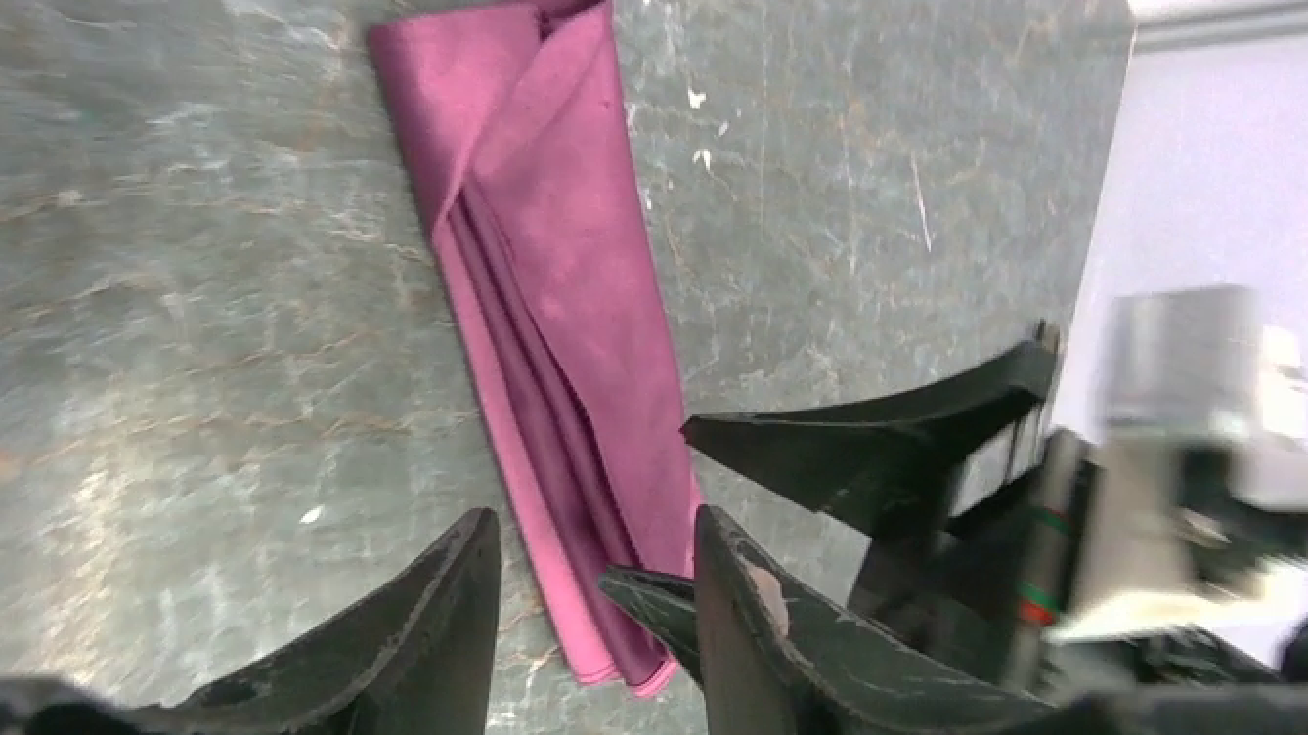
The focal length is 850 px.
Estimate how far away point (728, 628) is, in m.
0.103
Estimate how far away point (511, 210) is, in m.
0.276
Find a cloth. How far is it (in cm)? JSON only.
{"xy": [495, 73], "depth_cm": 25.1}
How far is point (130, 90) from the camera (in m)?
0.202
